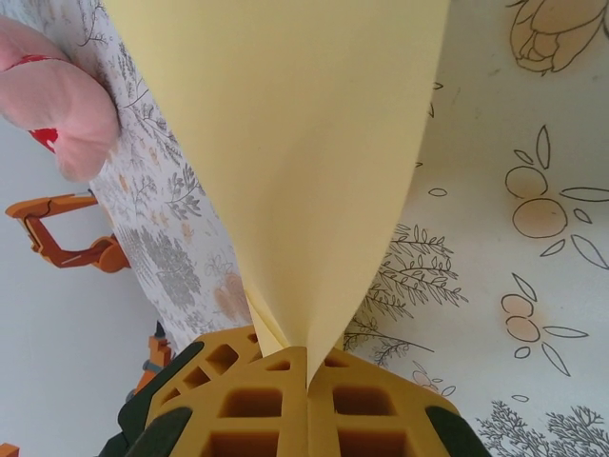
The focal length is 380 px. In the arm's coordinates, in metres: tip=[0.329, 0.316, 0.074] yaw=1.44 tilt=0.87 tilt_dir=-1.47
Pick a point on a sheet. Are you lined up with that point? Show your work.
Sheet: pixel (493, 321)
Going straight down, the gripper lands at: (440, 261)
Gap right in the image ≈ 0.022 m
Gap up in the image ≈ -0.011 m
Image right, in the arm's axes = (cos(yaw), sin(yaw)) = (cos(1.44), sin(1.44)) = (0.130, 0.991)
Image up, in the arm's axes = (-sin(yaw), cos(yaw)) = (-0.991, 0.130)
Move = gap right * image right + gap up * image up = 0.022 * (0.130, 0.991) + (-0.011) * (-0.991, 0.130) = (0.014, 0.020) m
Target = tip + move = (0.329, 0.316) + (0.014, 0.020) = (0.343, 0.336) m
Length of the move = sqrt(0.014^2 + 0.020^2) = 0.024 m
Lined up (within 0.02 m)? 0.024 >= 0.02, so no
